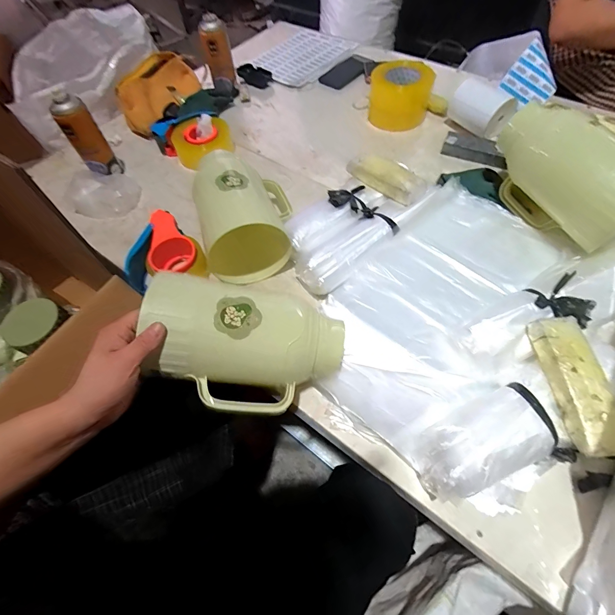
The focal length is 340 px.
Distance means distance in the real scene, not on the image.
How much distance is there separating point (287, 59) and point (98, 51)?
1.818 ft

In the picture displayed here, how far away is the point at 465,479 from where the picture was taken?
0.375 metres

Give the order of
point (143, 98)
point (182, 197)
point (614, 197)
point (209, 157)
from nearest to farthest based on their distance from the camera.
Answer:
point (614, 197) → point (209, 157) → point (182, 197) → point (143, 98)

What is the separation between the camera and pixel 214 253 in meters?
0.526

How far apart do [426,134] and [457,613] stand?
895 mm

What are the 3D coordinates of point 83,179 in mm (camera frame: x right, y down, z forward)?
(-489, -280, 746)

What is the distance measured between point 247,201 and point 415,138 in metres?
0.479

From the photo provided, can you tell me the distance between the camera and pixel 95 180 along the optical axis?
0.743 meters

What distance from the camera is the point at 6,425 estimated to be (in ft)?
1.084

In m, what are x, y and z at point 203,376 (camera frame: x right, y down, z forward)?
(-0.129, 0.085, 0.420)

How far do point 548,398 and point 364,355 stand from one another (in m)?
0.238

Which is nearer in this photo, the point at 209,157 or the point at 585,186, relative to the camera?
the point at 585,186

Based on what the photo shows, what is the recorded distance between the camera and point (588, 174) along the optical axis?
0.516m

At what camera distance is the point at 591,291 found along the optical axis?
504 millimetres

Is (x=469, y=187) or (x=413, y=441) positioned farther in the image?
(x=469, y=187)

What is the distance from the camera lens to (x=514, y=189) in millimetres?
633

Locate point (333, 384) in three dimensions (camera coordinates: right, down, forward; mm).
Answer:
(38, 110, 489)

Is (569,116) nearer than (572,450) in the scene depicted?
No

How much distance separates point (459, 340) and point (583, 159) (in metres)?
0.340

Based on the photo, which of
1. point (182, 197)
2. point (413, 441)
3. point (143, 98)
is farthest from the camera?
point (143, 98)

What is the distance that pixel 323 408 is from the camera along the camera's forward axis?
0.492 metres

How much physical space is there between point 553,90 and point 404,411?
814 mm

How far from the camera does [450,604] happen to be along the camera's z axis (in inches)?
17.27
